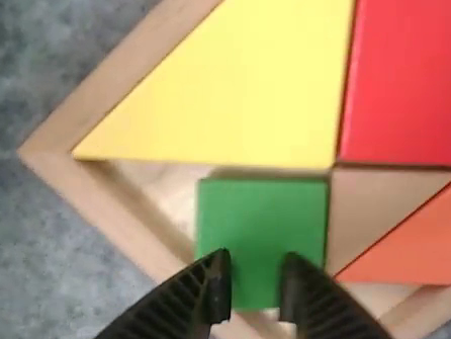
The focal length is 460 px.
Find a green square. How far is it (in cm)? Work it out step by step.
Location: (262, 225)
Opposite edges: (195, 239), (325, 242)
Size in pixels = √((325 - 195)² + (242 - 239)²) = 130 px
True size ≈ 3.8 cm
Depth = focal length · true size / size in pixels = 460 · 3.8 / 130 = 13.4 cm
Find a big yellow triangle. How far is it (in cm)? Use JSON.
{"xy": [249, 63], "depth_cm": 11.7}
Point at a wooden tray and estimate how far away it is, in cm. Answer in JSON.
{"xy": [106, 212], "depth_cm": 13.1}
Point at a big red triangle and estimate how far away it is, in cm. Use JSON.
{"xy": [430, 63], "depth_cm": 11.7}
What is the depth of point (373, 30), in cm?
11.5
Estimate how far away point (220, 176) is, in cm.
13.2
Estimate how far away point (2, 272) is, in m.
0.145
